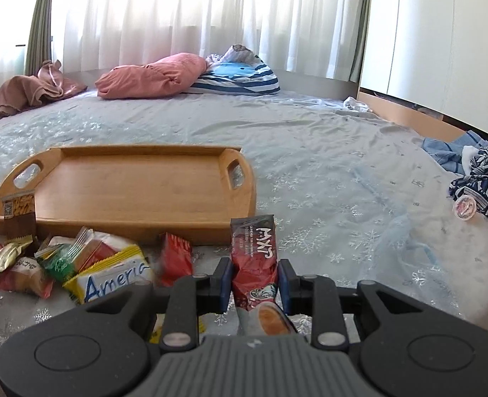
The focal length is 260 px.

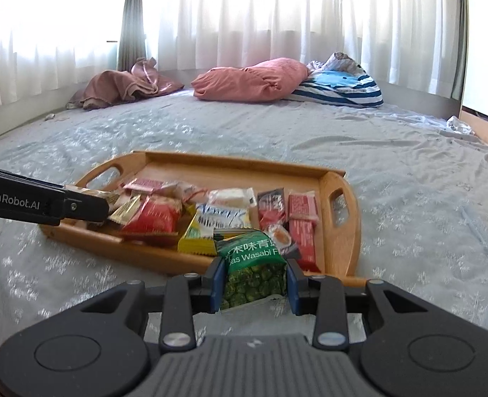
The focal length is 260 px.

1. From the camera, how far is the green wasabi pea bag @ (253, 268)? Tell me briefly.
Roughly 0.13m.
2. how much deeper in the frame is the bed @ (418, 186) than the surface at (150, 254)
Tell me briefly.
Close to 0.18m.
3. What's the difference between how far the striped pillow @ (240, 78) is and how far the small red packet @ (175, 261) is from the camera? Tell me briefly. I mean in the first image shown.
Looks like 1.10m.
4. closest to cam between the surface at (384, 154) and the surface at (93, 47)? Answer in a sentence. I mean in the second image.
That would be the surface at (384, 154).
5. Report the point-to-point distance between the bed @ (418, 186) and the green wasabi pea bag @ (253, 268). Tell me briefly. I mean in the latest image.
Looks like 0.42m.
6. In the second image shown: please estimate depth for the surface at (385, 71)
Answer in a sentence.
I'd say 1.35m.
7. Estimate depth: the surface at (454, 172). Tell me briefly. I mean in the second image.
Approximately 0.49m.
